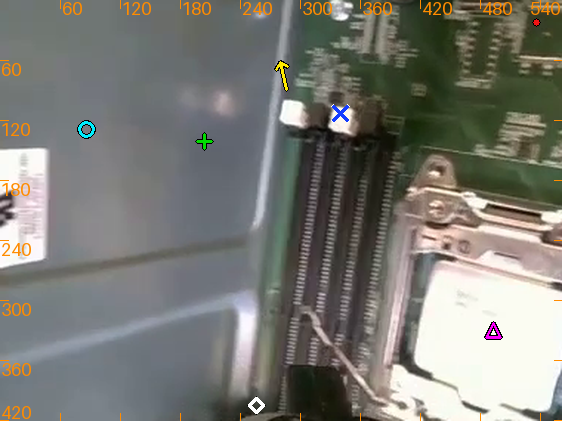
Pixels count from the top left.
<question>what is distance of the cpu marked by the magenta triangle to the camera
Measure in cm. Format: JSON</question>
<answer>{"estimate_cm": 18.1}</answer>
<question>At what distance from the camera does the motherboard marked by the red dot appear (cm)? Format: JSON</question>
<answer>{"estimate_cm": 17.6}</answer>
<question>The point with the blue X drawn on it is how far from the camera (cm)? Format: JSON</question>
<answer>{"estimate_cm": 19.5}</answer>
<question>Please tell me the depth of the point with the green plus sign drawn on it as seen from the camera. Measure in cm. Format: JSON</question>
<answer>{"estimate_cm": 19.6}</answer>
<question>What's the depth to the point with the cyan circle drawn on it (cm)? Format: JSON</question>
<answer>{"estimate_cm": 15.7}</answer>
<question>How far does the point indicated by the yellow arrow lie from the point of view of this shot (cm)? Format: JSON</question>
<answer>{"estimate_cm": 22.0}</answer>
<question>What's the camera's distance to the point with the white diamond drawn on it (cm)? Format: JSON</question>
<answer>{"estimate_cm": 24.5}</answer>
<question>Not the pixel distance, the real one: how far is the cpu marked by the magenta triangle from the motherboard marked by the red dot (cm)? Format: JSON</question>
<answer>{"estimate_cm": 9.5}</answer>
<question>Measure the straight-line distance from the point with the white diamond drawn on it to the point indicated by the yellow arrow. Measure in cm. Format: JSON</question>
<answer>{"estimate_cm": 14.0}</answer>
